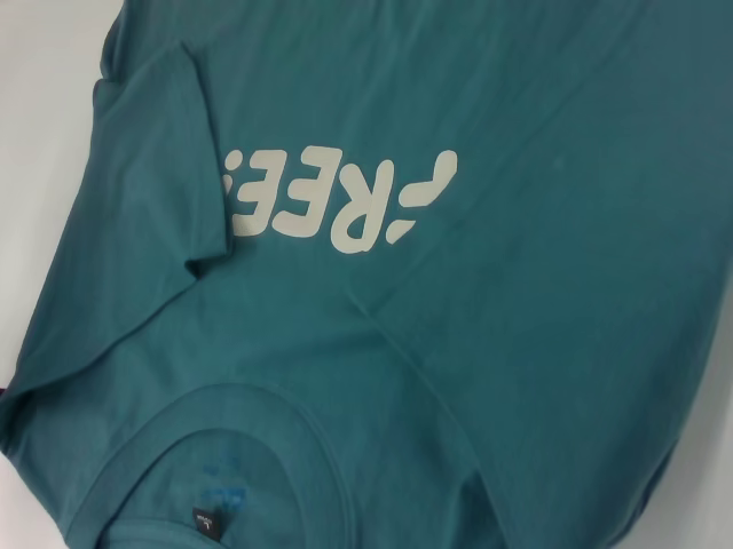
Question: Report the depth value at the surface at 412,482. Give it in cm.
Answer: 29.3 cm

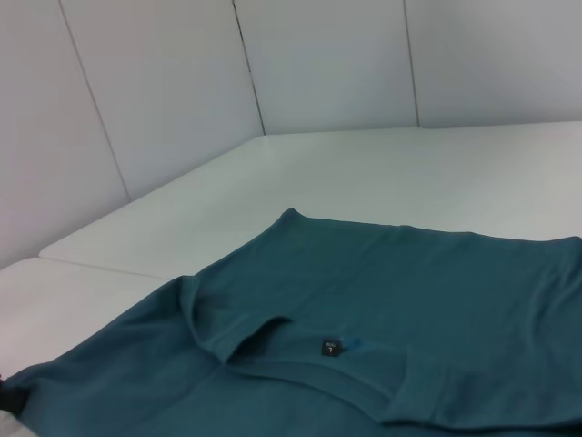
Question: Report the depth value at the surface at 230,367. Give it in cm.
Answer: 47.4 cm

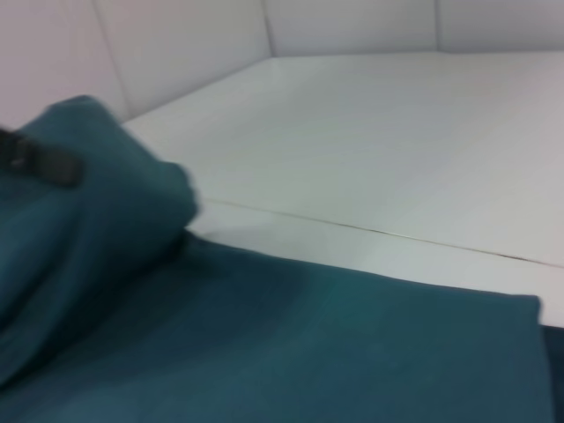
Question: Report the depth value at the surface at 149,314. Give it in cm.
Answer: 41.2 cm

